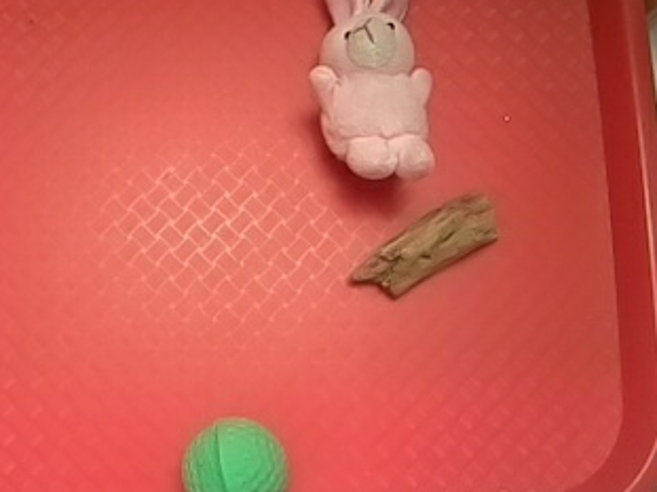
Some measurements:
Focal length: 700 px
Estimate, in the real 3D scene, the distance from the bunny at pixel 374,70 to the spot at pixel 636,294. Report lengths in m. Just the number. 0.142
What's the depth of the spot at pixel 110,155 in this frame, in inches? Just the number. 11.6
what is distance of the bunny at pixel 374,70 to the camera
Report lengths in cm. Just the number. 28.5
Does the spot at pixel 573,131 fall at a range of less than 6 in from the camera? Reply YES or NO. NO
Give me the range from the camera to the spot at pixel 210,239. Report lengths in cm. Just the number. 29.3
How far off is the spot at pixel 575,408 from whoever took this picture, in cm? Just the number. 30.4
